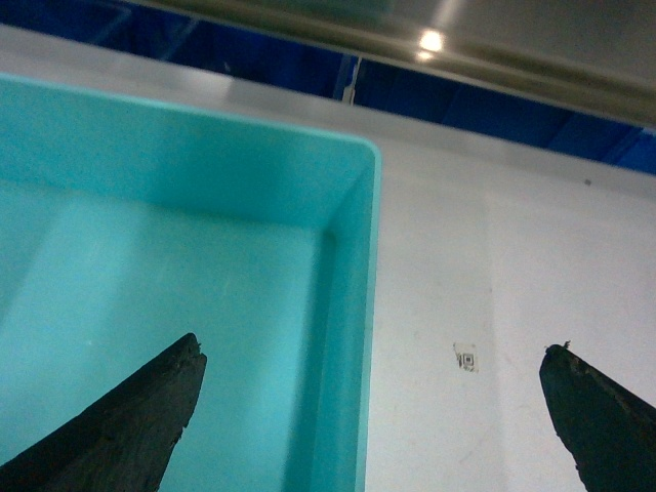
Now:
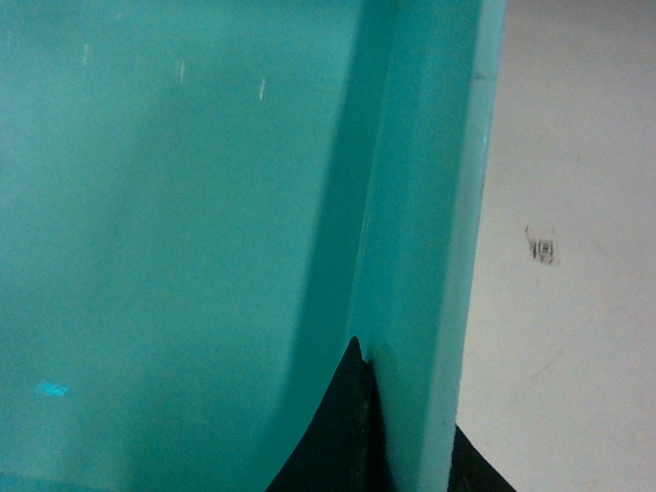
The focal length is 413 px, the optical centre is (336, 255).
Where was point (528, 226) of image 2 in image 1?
[455, 342]
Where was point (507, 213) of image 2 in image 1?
[440, 332]
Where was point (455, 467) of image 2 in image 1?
on the gripper
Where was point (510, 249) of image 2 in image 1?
[443, 360]
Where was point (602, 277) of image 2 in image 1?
[509, 381]
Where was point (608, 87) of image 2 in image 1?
[510, 236]
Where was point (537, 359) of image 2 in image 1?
[464, 446]
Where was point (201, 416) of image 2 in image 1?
out of view
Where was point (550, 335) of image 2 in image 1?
[473, 427]
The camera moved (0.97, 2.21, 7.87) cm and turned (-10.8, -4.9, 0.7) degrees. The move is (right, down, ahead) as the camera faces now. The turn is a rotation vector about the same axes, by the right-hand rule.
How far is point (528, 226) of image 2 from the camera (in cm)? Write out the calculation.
In image 1: (455, 342)
Lens distortion: small
Corrected for the turn = (455, 342) rotated by (10.8, 4.9, -0.7) degrees = (492, 263)
Parallax in y = 263 − 226 = 37 px
Pixels from centre = 263 − 255 = 8 px
Depth = (focal length × move down − pixels from centre × move ahead) ÷ parallax = (413 × 2.21 − 8 × 7.87) ÷ 37 = (912.73 − 62.96) ÷ 37 = 849.77 ÷ 37 = 23.0 cm
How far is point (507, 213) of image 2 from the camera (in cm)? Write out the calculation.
In image 1: (440, 332)
Lens distortion: small
Corrected for the turn = (440, 332) rotated by (10.8, 4.9, -0.7) degrees = (477, 253)
Parallax in y = 253 − 213 = 40 px
Pixels from centre = 253 − 255 = -2 px
Depth = (focal length × move down − pixels from centre × move ahead) ÷ parallax = (413 × 2.21 − (-2) × 7.87) ÷ 40 = (912.73 − (-15.74)) ÷ 40 = 928.47 ÷ 40 = 23.2 cm
